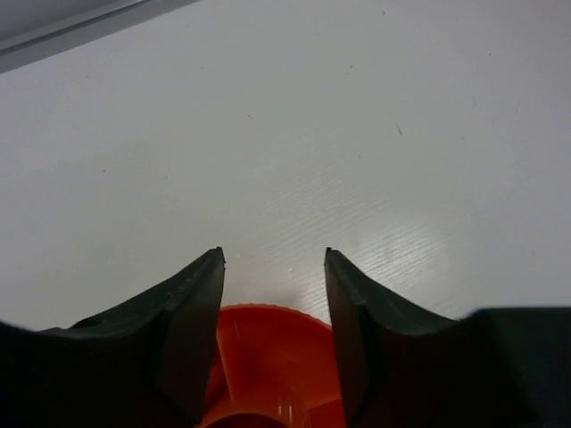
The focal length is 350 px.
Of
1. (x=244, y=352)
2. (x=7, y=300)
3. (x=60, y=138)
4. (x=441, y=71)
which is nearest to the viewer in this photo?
(x=244, y=352)

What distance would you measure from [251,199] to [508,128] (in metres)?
0.240

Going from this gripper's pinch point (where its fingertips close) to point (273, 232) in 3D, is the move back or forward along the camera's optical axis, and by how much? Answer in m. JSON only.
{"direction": "forward", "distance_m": 0.133}

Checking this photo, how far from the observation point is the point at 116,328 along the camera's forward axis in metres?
0.069

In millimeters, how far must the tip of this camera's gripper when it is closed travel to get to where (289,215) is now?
139

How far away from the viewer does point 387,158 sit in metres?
0.303

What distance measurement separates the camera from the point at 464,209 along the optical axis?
0.952 feet

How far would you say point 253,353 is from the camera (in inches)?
8.64

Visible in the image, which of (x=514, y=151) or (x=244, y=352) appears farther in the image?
(x=514, y=151)

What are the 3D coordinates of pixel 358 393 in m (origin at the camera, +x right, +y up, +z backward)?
(0.017, -0.043, -0.083)

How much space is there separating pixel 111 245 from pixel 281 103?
0.619ft

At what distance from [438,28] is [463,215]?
19.4 cm

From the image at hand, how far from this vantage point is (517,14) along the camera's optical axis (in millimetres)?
352

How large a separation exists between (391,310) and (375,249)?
20.3 centimetres

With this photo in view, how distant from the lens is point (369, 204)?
0.952 feet

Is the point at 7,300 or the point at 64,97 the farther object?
the point at 64,97

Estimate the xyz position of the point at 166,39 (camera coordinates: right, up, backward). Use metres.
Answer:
(-0.119, 0.170, -0.337)

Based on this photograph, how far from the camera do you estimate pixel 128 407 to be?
0.215ft

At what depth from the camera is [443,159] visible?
11.93 inches

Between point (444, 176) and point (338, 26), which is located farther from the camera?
point (338, 26)

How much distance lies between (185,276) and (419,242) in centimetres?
22.0

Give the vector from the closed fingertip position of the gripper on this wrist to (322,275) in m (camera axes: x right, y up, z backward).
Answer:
(0.033, -0.029, -0.124)

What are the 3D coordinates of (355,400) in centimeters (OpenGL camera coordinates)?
(1.7, -4.7, -8.7)

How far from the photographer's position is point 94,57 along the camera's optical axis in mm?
330

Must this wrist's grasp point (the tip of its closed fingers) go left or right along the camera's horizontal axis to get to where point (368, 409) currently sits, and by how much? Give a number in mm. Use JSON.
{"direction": "right", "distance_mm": 24}

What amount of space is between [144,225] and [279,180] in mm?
116

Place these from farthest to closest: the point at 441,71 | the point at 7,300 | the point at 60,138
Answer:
the point at 441,71, the point at 60,138, the point at 7,300
